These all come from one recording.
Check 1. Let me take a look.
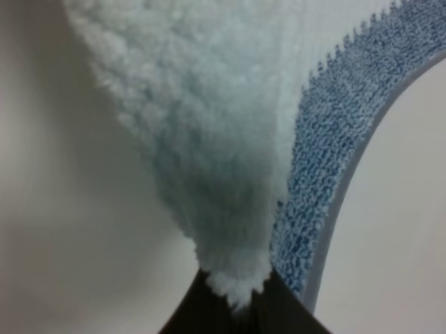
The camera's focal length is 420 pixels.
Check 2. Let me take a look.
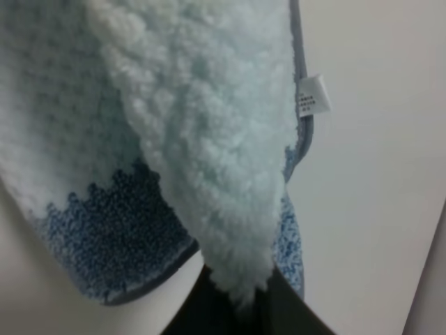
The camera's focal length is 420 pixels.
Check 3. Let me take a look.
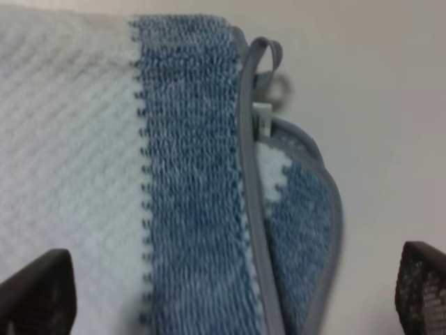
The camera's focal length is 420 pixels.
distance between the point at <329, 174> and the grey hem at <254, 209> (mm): 44
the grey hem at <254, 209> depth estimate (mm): 182
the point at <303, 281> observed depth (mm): 193
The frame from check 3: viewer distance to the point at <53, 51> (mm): 178
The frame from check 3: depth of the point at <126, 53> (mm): 182
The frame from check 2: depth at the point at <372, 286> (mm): 324
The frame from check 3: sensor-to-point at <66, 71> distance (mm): 180
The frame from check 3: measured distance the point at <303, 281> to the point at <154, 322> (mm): 69
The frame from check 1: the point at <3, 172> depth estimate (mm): 175
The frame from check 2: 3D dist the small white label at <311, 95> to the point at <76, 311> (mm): 162
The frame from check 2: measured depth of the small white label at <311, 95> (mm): 215
